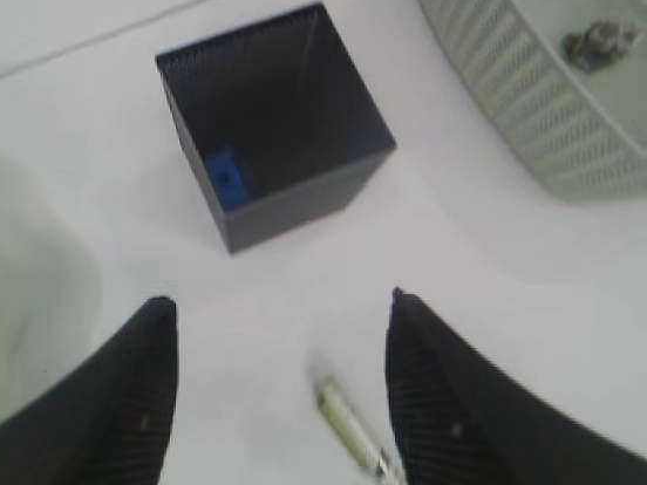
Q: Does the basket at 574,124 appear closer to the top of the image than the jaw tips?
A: yes
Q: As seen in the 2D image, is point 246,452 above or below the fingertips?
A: below
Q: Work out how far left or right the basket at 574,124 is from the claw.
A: 134 millimetres right
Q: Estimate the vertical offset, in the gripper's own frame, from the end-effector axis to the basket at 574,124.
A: 3 millimetres up
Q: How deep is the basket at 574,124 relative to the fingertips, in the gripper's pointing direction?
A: around 156 millimetres
